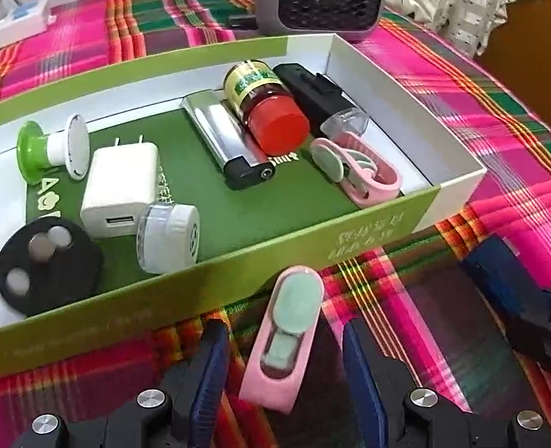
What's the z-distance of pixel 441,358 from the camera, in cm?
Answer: Pixel 441,358 is at a depth of 13 cm.
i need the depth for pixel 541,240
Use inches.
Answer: From the lens, pixel 541,240 is about 7 in away.
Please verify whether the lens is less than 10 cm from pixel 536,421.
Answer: yep
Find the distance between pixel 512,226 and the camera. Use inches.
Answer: Seen from the camera, pixel 512,226 lies at a depth of 7 in.
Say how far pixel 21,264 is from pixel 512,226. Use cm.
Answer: In the real scene, pixel 21,264 and pixel 512,226 are separated by 24 cm, point to point.
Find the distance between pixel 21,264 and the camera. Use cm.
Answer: In camera coordinates, pixel 21,264 has a depth of 11 cm.
